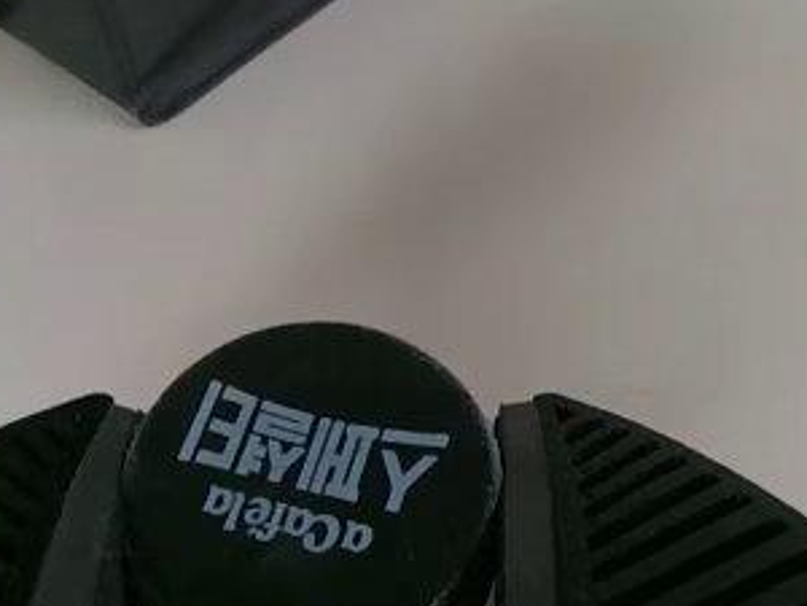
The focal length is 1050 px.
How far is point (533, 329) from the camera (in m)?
0.359
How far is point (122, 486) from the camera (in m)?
0.111
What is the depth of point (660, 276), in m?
0.367
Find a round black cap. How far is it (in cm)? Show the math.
Position in the image: (316, 478)
Edges: (126, 503), (484, 535)
Size in pixels = √((484 - 126)² + (535 - 503)²) = 359 px
Actual size ≈ 3.7 cm
Depth = focal length · actual size / size in pixels = 1050 · 3.7 / 359 = 10.8 cm
